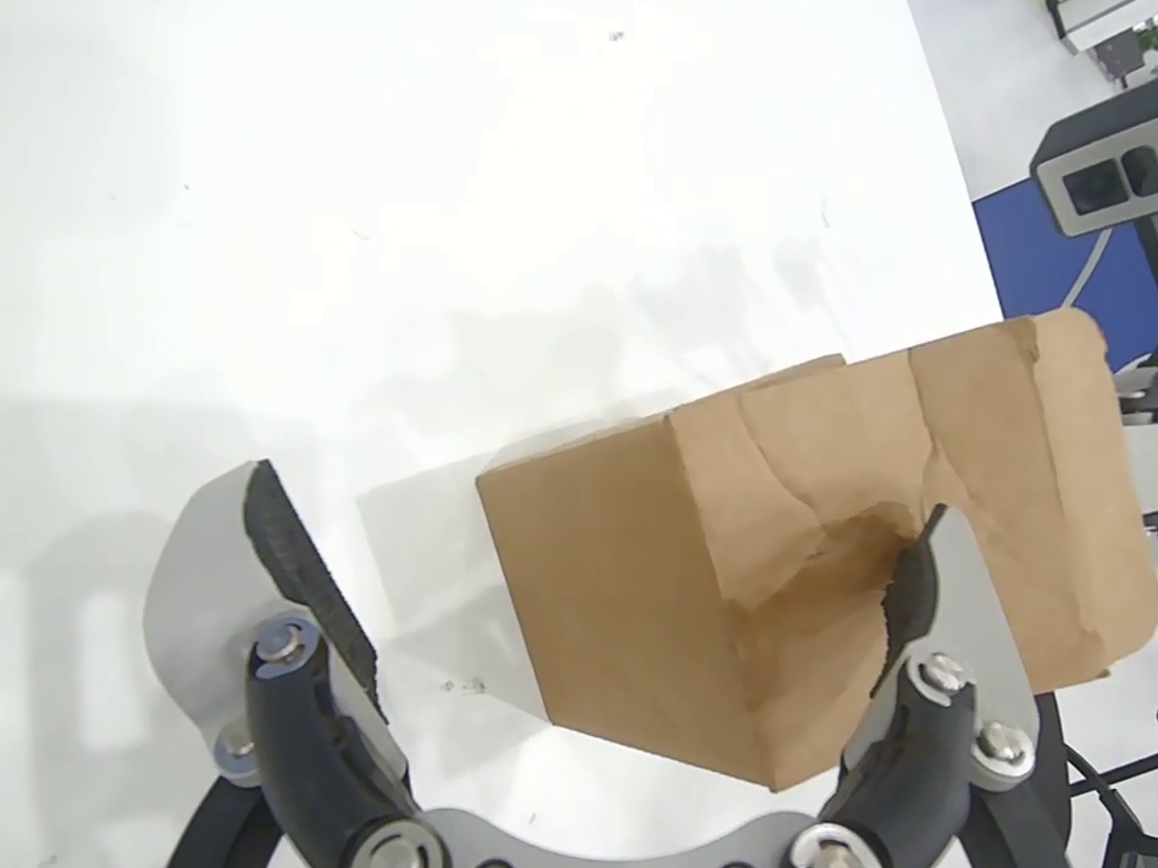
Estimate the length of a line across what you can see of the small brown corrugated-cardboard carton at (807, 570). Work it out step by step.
Real span ≈ 16.0 cm
Endpoints: (532, 662), (1126, 465)
Apparent span = √((1126 − 532)² + (662 − 465)²) = 626 px
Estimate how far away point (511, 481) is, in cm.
16.1
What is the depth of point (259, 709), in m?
0.07
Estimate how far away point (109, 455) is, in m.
0.12
